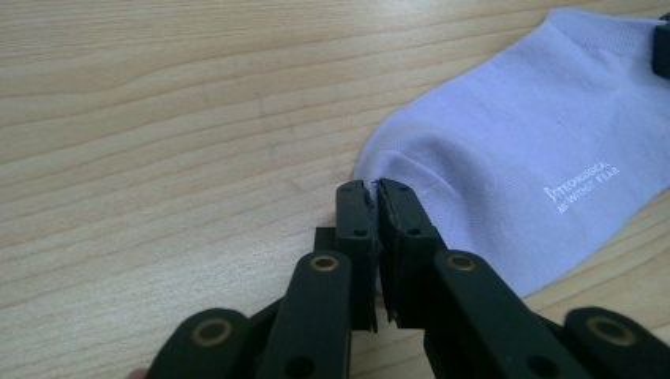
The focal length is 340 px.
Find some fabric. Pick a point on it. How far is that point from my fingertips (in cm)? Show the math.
Where the fingertips would meet: pixel (364, 212), depth ≈ 11.4 cm
Fabric: pixel (526, 149), depth ≈ 11.7 cm
Ahead = object depth − fingertip depth = 11.7 − 11.4 = 0.3 cm
Right of the fingertips ≈ 5.6 cm
Down from the fingertips ≈ -2.1 cm
Straight-line distance = √(ahead² + right² + down²) = √(0.3² + 5.6² + (-2.1)²) = 6.0 cm
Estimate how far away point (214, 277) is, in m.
0.102
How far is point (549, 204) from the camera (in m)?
0.104
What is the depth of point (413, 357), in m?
0.101
